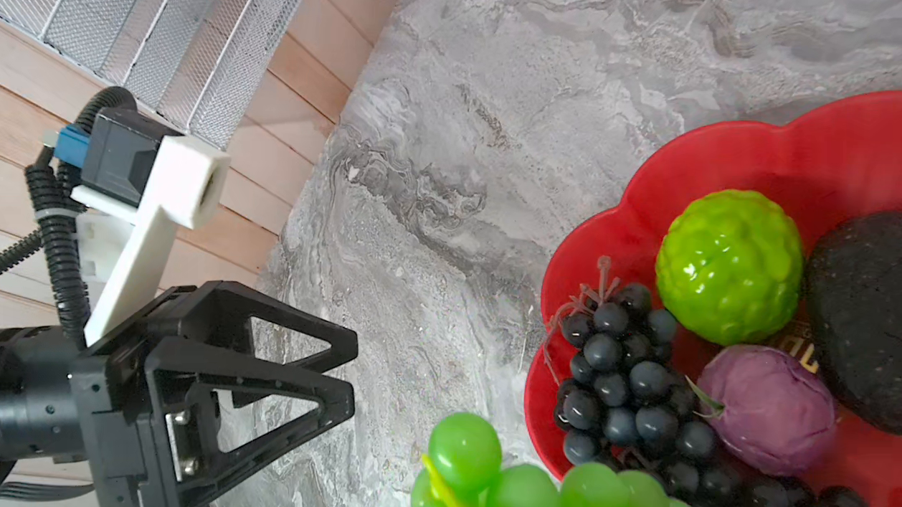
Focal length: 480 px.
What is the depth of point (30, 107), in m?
0.534
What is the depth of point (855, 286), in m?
0.205
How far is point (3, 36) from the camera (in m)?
0.504
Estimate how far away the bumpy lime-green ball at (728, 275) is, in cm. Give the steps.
Real span ≈ 7.1 cm
Edge pixels: (718, 342), (741, 191)
Span in pixels = √((741 - 718)² + (342 - 191)²) = 153 px
Distance from the camera = focal length × real span / span in pixels = 480 × 7.1 / 153 = 22.3 cm
